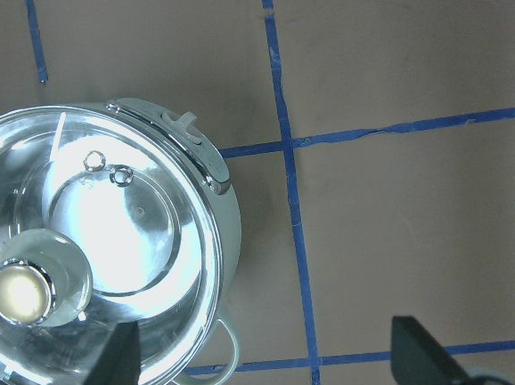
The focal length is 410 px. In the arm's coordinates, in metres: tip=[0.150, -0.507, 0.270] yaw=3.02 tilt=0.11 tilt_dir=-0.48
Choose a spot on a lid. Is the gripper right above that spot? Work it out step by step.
Lid: at (137, 231)
Going straight down, the gripper lands at: (271, 215)
Gap right in the picture ≈ -0.129 m
Gap up in the picture ≈ -0.010 m
Picture right, in the arm's axes = (cos(yaw), sin(yaw)) = (cos(3.02), sin(3.02)) = (-0.993, 0.121)
Picture up, in the arm's axes = (-sin(yaw), cos(yaw)) = (-0.121, -0.993)
Move = gap right · picture right + gap up · picture up = -0.129 · (-0.993, 0.121) + (-0.010) · (-0.121, -0.993) = (0.129, -0.006) m
Target = tip + move = (0.150, -0.507) + (0.129, -0.006) = (0.279, -0.513) m
Distance to move = √(0.129² + (-0.006)²) = 0.129 m
Lined up (within 0.02 m)? 0.129 ≥ 0.02, so no
